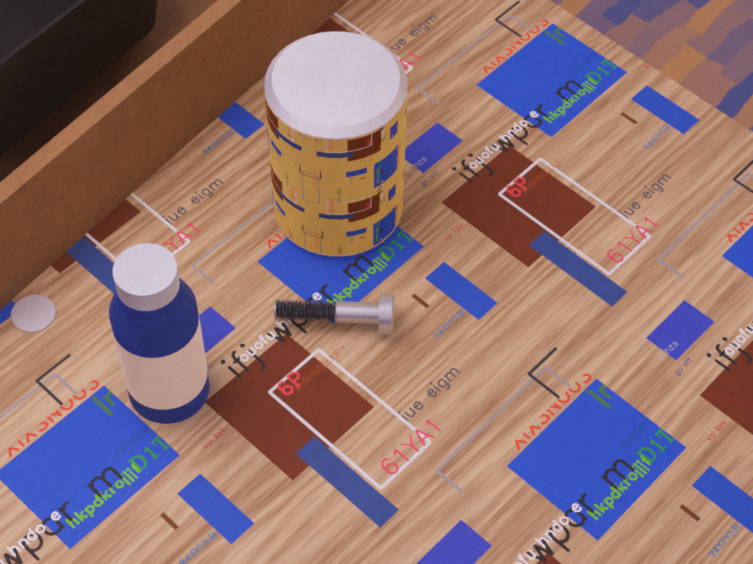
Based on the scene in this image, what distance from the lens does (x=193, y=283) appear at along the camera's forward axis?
2.733 ft

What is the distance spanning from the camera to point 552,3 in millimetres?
959

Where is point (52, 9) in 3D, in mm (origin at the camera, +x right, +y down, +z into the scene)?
(-194, -163, 899)

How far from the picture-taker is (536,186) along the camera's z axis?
2.869 feet

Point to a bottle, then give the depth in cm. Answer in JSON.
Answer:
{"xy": [158, 335], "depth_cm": 71.7}

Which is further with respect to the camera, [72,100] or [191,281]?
[72,100]

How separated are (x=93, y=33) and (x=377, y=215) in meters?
0.189

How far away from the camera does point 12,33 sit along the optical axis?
876 millimetres

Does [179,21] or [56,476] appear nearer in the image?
[56,476]

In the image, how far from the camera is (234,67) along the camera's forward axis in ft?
2.910

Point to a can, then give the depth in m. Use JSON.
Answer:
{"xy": [337, 142], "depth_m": 0.758}

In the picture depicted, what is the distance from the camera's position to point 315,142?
2.495 ft

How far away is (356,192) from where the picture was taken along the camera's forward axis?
2.607ft

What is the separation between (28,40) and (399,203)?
0.218m

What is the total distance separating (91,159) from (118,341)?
131 millimetres

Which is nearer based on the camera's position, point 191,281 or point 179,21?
point 191,281

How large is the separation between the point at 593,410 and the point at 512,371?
0.155ft

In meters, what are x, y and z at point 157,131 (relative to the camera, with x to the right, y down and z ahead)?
(-0.124, -0.086, 0.855)

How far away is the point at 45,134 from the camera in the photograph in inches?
35.01
